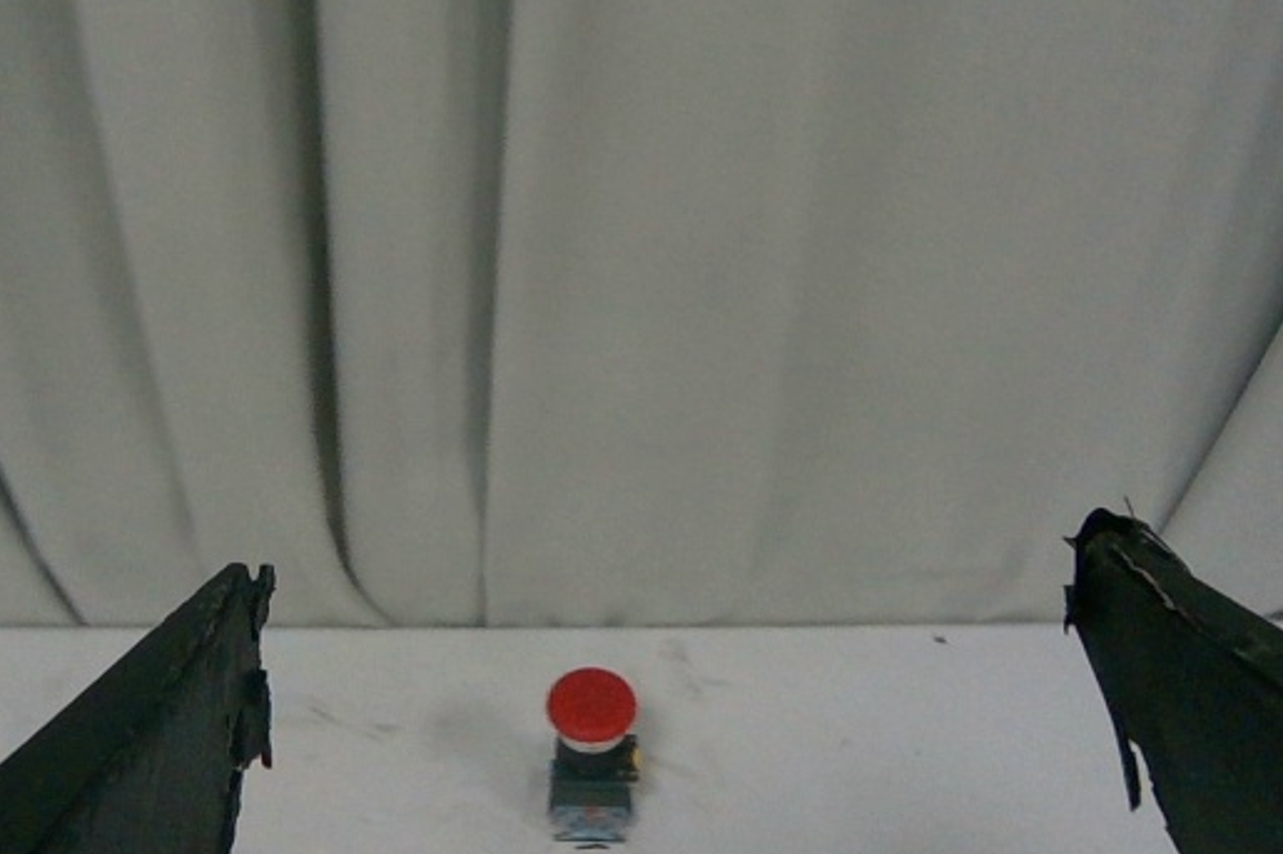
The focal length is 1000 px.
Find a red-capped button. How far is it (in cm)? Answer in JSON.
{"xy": [591, 705], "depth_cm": 41.4}
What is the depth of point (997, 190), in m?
0.389
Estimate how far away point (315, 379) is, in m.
0.442
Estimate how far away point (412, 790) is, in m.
0.463
